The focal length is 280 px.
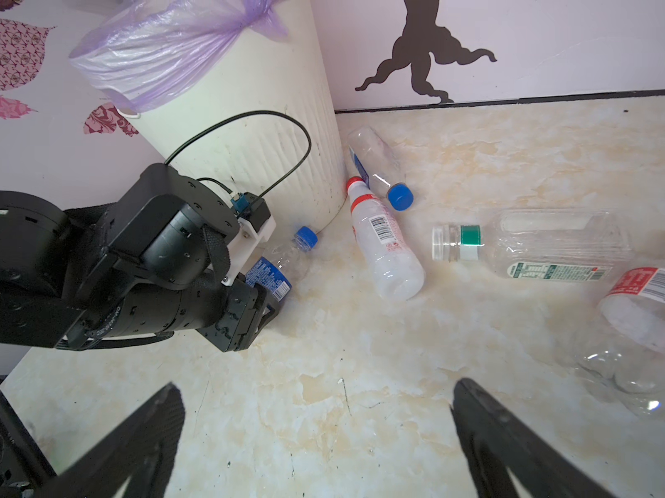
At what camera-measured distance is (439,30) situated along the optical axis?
467 mm

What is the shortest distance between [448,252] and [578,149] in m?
0.24

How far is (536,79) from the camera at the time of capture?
0.47 m

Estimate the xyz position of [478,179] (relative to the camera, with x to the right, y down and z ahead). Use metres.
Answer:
(0.206, -0.094, 0.405)

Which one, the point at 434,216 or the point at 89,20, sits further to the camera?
the point at 89,20

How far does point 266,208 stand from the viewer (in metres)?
0.30

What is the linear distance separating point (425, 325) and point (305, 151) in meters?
0.23

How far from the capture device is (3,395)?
45.5 centimetres

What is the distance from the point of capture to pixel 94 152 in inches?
22.73

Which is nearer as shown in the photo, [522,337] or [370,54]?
[522,337]

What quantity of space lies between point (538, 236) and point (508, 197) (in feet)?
0.35

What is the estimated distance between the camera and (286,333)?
0.36 metres

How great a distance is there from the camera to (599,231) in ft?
0.89

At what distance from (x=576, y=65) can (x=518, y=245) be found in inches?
13.86

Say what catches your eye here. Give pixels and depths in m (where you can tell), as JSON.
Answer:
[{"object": "white red-capped bottle", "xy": [387, 246], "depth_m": 0.319}, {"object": "red-labelled yellow-capped bottle", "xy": [663, 310]}, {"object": "clear green-banded bottle", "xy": [551, 246]}, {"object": "clear blue-capped bottle", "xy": [378, 168]}]

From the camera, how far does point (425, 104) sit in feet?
1.83

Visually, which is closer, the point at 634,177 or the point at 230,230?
the point at 230,230

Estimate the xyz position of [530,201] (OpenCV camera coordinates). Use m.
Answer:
(0.247, -0.058, 0.364)
